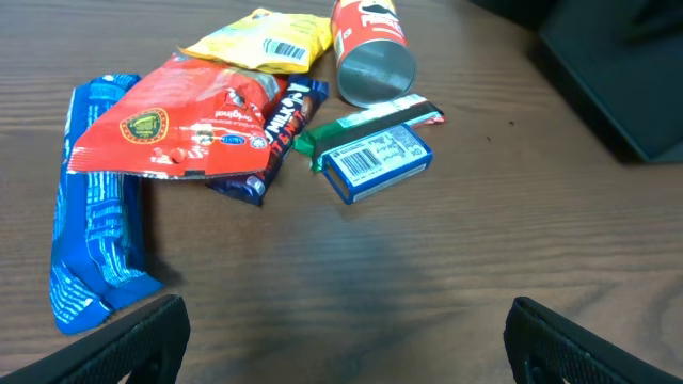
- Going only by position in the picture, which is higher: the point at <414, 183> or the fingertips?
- the point at <414, 183>
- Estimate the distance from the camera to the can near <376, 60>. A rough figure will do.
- 28 centimetres
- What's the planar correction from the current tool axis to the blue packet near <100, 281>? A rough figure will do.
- left: 12 centimetres; down: 5 centimetres
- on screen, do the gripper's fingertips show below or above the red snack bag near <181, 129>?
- below
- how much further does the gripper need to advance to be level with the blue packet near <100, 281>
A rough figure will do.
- 7 centimetres
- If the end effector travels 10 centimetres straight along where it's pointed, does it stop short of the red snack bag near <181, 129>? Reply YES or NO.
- YES
